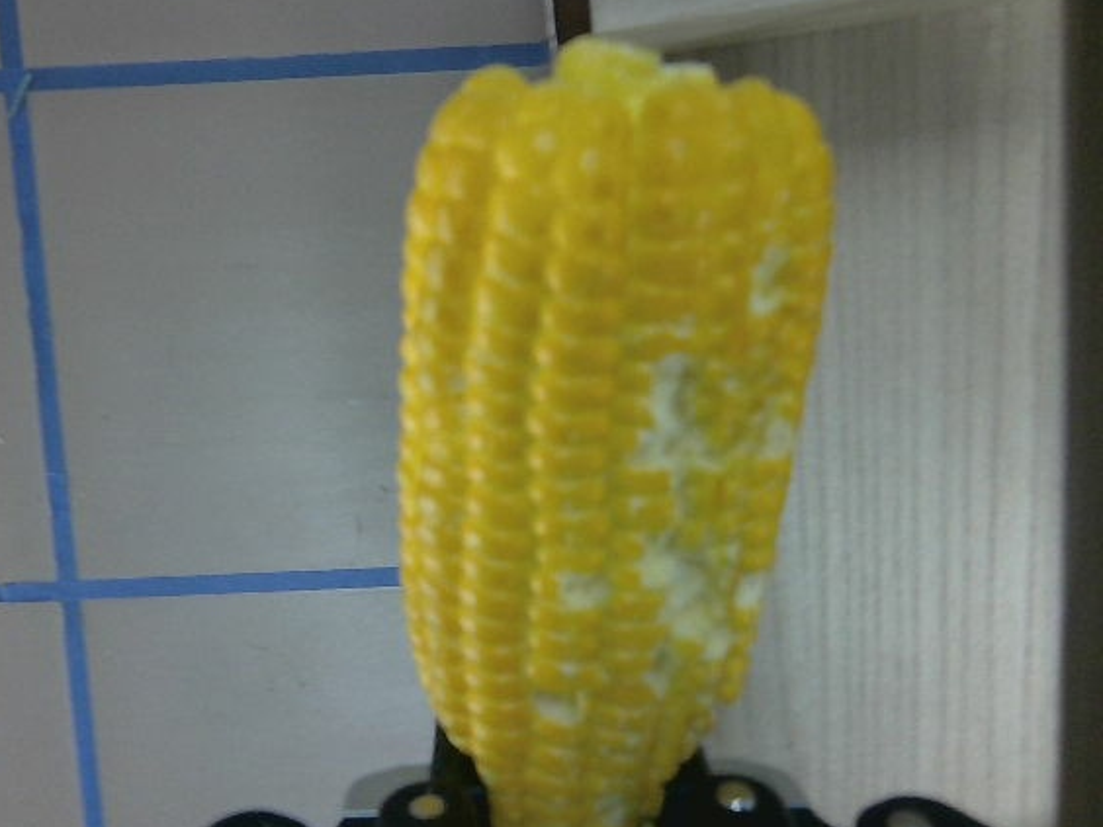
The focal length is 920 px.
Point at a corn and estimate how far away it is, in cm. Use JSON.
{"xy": [618, 251], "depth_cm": 9.4}
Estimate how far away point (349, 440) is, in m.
0.448
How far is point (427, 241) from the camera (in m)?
0.101
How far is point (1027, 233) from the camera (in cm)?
39.9
